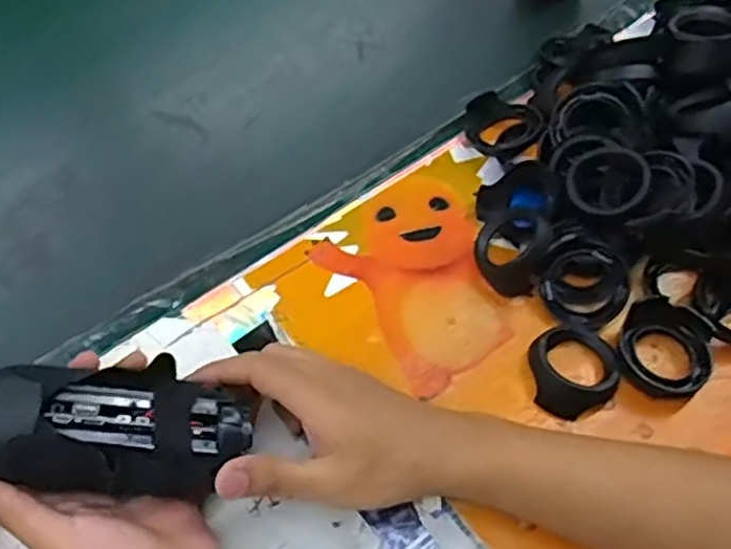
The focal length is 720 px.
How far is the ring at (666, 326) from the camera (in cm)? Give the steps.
Edge pixels: (662, 296), (662, 399)
True size ≈ 7.1 cm
Size in pixels = 399 - 296 = 103 px
Depth = focal length · true size / size in pixels = 720 · 7.1 / 103 = 49.6 cm
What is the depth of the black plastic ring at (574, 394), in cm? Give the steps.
Edge pixels: (572, 325), (572, 421)
True size ≈ 6.6 cm
Size in pixels = 421 - 325 = 96 px
Depth = focal length · true size / size in pixels = 720 · 6.6 / 96 = 49.5 cm
